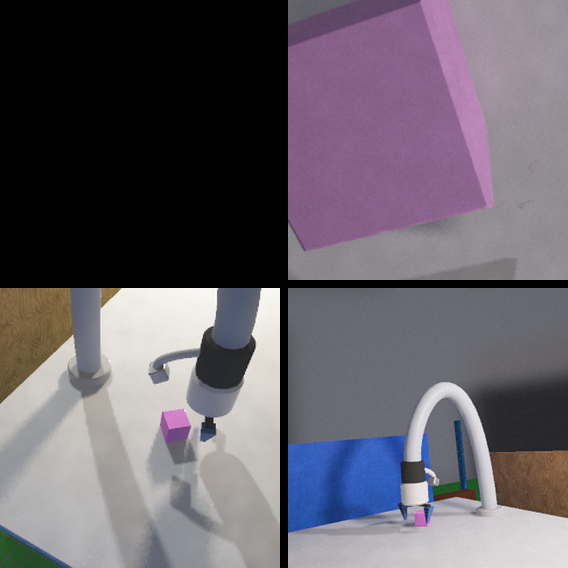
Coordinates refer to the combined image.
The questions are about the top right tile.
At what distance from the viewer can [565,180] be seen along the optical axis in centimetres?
12.9

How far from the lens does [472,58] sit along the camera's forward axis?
11.7 cm

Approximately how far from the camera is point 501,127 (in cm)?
12.4

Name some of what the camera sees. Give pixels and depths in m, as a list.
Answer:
- cube (362, 116): 0.081 m

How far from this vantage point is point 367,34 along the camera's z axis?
0.248 ft

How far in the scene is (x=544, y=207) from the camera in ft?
0.437

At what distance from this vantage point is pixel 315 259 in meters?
0.148

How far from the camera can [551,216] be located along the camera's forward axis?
134 millimetres
